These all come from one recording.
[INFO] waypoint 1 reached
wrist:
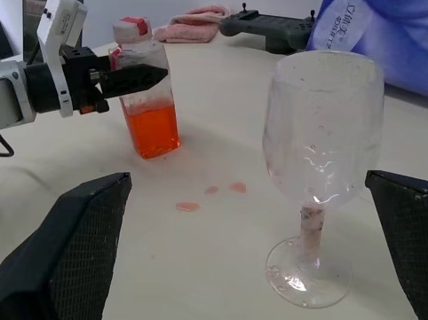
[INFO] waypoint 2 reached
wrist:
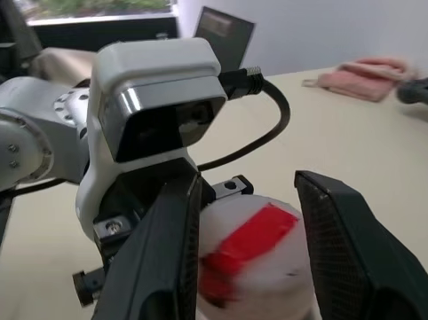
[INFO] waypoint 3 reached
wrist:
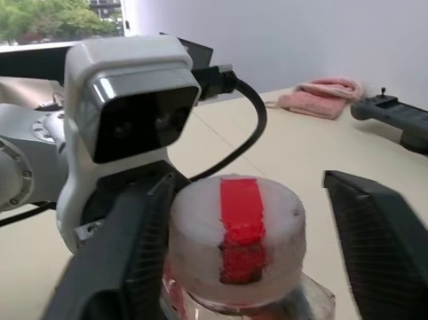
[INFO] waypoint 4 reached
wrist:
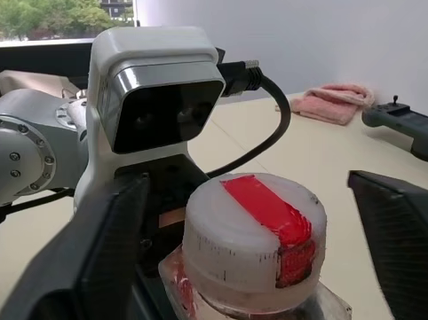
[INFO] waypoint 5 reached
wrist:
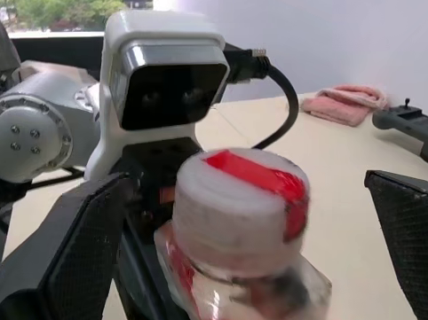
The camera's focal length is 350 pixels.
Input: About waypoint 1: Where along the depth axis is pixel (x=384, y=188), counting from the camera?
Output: 9.4 cm
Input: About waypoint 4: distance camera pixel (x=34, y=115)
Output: 22.1 cm
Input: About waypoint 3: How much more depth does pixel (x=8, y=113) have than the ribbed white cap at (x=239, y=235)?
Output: 14.7 cm
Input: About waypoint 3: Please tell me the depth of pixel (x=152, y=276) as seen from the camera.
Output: 7.1 cm
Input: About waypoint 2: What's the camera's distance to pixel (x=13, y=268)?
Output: 37.7 cm
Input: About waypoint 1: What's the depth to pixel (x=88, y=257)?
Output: 7.2 cm
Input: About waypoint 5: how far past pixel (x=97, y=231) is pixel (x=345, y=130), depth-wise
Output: 66.9 cm
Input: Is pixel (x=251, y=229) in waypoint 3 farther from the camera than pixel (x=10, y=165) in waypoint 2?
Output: nope
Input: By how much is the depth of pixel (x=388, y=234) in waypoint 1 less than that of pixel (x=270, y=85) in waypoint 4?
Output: 9.1 cm
